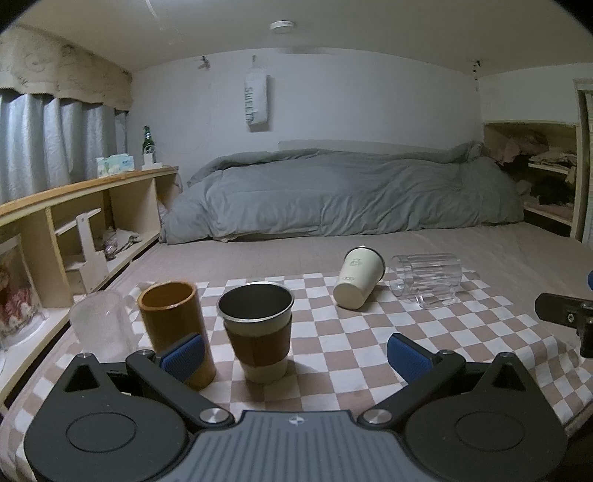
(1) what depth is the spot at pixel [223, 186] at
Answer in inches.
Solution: 44.4 in
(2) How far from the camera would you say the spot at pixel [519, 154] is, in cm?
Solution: 119.0 cm
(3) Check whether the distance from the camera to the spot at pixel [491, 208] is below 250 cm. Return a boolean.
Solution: True
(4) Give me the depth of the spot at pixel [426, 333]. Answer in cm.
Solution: 38.4 cm
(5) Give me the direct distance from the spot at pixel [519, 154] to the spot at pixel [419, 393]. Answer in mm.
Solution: 1928 mm
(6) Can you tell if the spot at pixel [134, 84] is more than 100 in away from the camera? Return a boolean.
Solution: False
